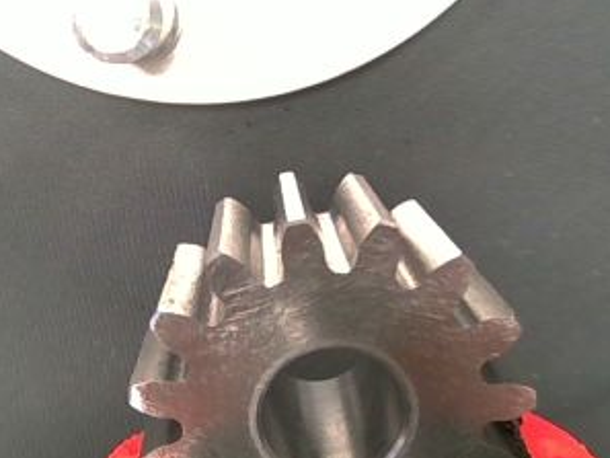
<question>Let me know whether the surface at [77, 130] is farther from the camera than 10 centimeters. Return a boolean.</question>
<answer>True</answer>
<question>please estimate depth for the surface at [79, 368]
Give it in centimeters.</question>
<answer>16.6 centimeters.</answer>
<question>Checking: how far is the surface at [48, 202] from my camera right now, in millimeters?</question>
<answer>156 millimeters.</answer>
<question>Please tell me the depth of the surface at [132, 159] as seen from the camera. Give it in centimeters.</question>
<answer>15.4 centimeters.</answer>
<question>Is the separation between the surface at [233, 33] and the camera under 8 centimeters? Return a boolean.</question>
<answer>False</answer>
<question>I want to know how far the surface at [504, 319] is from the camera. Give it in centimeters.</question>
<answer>7.9 centimeters.</answer>
